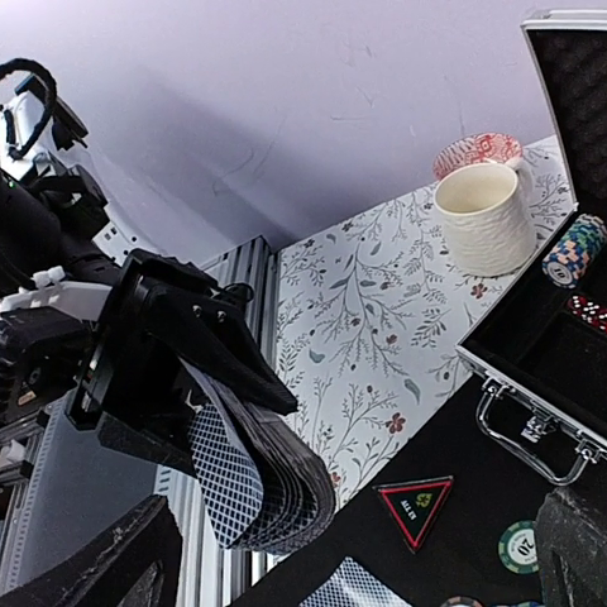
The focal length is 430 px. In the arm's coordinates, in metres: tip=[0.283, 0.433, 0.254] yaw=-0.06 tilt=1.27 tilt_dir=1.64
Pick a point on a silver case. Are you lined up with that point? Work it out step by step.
Silver case: at (593, 448)
Where the gripper would land if lowered straight down: (492, 595)
Offset right in the image ≈ 0.092 m
Offset up in the image ≈ 0.083 m
Image right, in the arm's axes = (cos(yaw), sin(yaw)) = (cos(-0.06), sin(-0.06)) = (0.998, -0.060)
Image up, in the arm's axes = (-sin(yaw), cos(yaw)) = (0.060, 0.998)
Move = offset right · image right + offset up · image up = 0.092 · (0.998, -0.060) + 0.083 · (0.060, 0.998) = (0.097, 0.077) m
Goal = tip + move = (0.283, 0.433) + (0.097, 0.077) = (0.380, 0.510) m
Distance to move = √(0.097² + 0.077²) = 0.124 m
Lined up (within 0.02 m)? 0.124 ≥ 0.02, so no
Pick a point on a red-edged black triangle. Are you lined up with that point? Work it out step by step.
Red-edged black triangle: at (414, 502)
Where the gripper would land if lowered straight down: (492, 595)
Offset right in the image ≈ -0.051 m
Offset up in the image ≈ 0.086 m
Image right, in the arm's axes = (cos(yaw), sin(yaw)) = (cos(-0.06), sin(-0.06)) = (0.998, -0.060)
Image up, in the arm's axes = (-sin(yaw), cos(yaw)) = (0.060, 0.998)
Move = offset right · image right + offset up · image up = -0.051 · (0.998, -0.060) + 0.086 · (0.060, 0.998) = (-0.046, 0.089) m
Goal = tip + move = (0.283, 0.433) + (-0.046, 0.089) = (0.237, 0.522) m
Distance to move = √((-0.046)² + 0.089²) = 0.100 m
Lined up (within 0.02 m)? 0.100 ≥ 0.02, so no
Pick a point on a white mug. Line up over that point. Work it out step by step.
White mug: at (490, 233)
Where the gripper would land if lowered straight down: (492, 595)
Offset right in the image ≈ 0.071 m
Offset up in the image ≈ 0.300 m
Image right, in the arm's axes = (cos(yaw), sin(yaw)) = (cos(-0.06), sin(-0.06)) = (0.998, -0.060)
Image up, in the arm's axes = (-sin(yaw), cos(yaw)) = (0.060, 0.998)
Move = offset right · image right + offset up · image up = 0.071 · (0.998, -0.060) + 0.300 · (0.060, 0.998) = (0.089, 0.295) m
Goal = tip + move = (0.283, 0.433) + (0.089, 0.295) = (0.372, 0.728) m
Distance to move = √(0.089² + 0.295²) = 0.308 m
Lined up to begin with (within 0.02 m)? 0.308 ≥ 0.02, so no
